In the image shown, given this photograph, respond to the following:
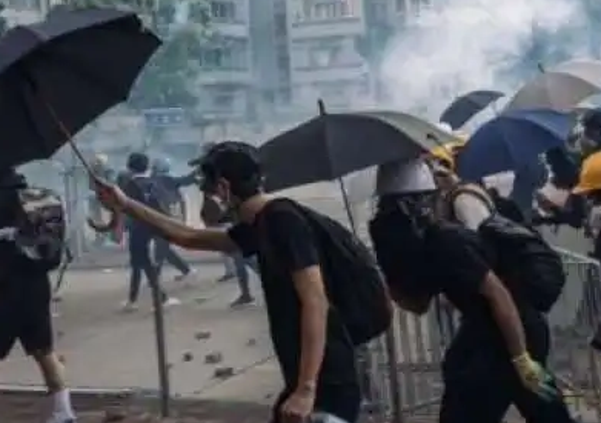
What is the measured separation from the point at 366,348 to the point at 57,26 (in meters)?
3.05

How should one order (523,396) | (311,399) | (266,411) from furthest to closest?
1. (266,411)
2. (523,396)
3. (311,399)

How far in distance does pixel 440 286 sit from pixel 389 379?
8.32 ft

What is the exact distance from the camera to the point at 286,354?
12.5ft

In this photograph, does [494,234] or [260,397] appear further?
[260,397]

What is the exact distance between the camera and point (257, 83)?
163ft

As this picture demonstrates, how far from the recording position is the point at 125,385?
8758mm

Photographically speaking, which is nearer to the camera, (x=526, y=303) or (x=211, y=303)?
(x=526, y=303)

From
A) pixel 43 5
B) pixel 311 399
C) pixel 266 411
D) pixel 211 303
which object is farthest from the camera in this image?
pixel 43 5

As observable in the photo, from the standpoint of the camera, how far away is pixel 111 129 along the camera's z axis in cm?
4012

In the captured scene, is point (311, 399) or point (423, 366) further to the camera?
point (423, 366)

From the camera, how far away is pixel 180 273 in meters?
14.9

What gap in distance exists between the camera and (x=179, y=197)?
1573 centimetres

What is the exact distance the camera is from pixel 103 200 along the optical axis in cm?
422

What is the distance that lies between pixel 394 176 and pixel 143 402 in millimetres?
4017

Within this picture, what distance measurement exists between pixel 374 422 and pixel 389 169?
269cm

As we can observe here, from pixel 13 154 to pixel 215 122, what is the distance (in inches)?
1576

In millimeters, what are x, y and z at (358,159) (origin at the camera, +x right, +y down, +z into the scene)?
(240, -214, 4794)

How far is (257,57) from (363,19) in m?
4.99

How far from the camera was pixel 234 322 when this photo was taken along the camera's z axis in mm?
11222

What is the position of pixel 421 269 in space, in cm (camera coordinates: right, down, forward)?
(45, 22, 434)

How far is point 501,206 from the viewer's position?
578 centimetres

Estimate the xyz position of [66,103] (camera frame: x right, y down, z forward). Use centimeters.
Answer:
(-98, -45, 495)
